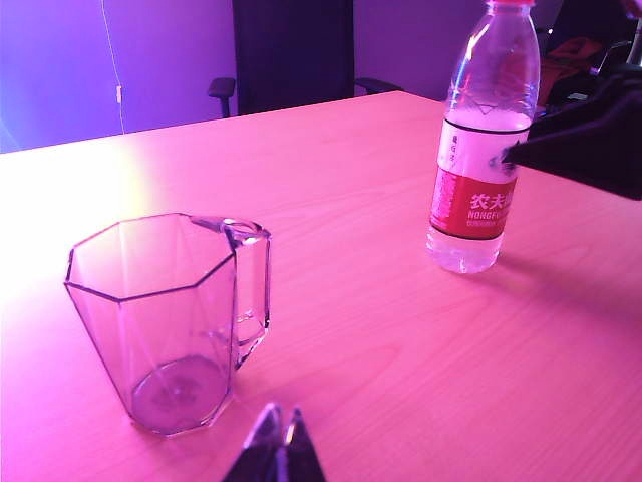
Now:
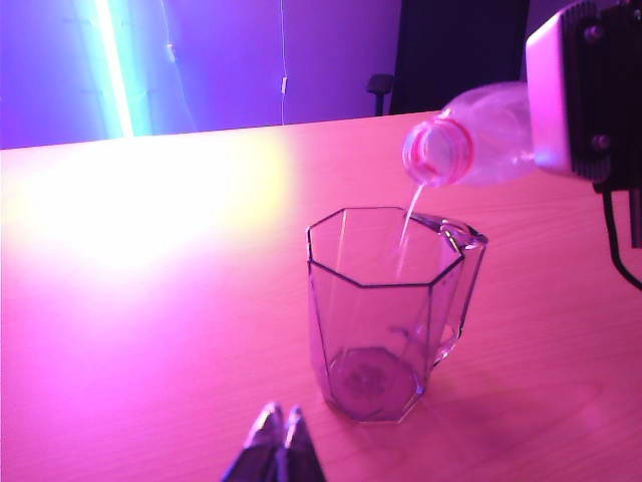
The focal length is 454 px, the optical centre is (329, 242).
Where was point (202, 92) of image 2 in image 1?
[22, 109]
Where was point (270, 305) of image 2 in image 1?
[74, 334]
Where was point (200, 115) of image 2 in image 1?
[23, 134]
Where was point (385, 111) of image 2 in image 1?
[233, 113]
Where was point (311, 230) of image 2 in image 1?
[75, 250]
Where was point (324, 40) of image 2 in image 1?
[157, 45]
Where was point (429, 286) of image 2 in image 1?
[195, 287]
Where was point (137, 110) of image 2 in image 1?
out of view
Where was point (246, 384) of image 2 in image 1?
[41, 424]
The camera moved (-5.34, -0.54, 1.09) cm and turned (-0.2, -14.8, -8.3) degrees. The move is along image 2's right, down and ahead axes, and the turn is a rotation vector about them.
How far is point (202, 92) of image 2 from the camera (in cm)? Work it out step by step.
Match in image 1: (22, 109)
Lens distortion: small
Corrected for the turn = (22, 109) rotated by (0.2, 14.8, 8.3) degrees = (189, 93)
Shift in x = 189 − 202 = -13 px
Pixels from centre = 189 − 329 = -140 px
Depth = (focal length × move right − pixels from centre × move ahead) / shift = (454 × (-5.34) − (-140) × 1.09) / (-13) = (-2424.36 − (-152.6)) / (-13) = -2271.76 / (-13) = 174.8 cm
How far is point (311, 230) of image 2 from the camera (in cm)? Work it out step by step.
Match in image 1: (75, 250)
Lens distortion: small
Corrected for the turn = (75, 250) rotated by (0.2, 14.8, 8.3) degrees = (213, 223)
Shift in x = 213 − 311 = -98 px
Pixels from centre = 213 − 329 = -116 px
Depth = (focal length × move right − pixels from centre × move ahead) / shift = (454 × (-5.34) − (-116) × 1.09) / (-98) = (-2424.36 − (-126.44)) / (-98) = -2297.92 / (-98) = 23.4 cm
